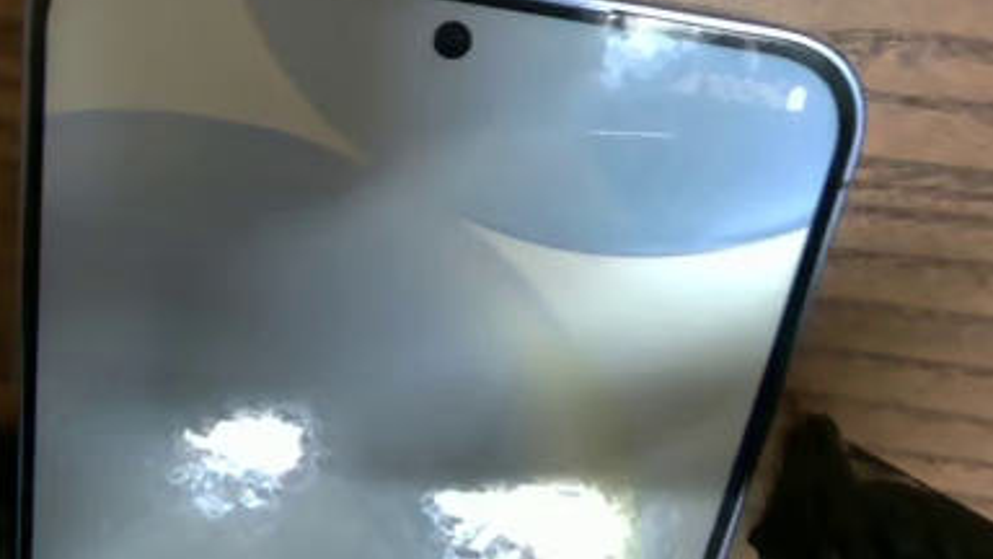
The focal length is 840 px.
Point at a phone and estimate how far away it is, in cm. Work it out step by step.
Position in the image: (415, 280)
Opposite edges: (22, 281), (799, 320)
Apparent span = sqrt((799 - 22)**2 + (320 - 281)**2) = 778 px
Physical span ~ 7.8 cm
Distance from the camera = focal length * physical span / apparent span = 840 * 7.8 / 778 = 8.4 cm
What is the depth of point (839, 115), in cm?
7.5
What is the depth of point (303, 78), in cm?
7.7
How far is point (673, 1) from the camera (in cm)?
8.2
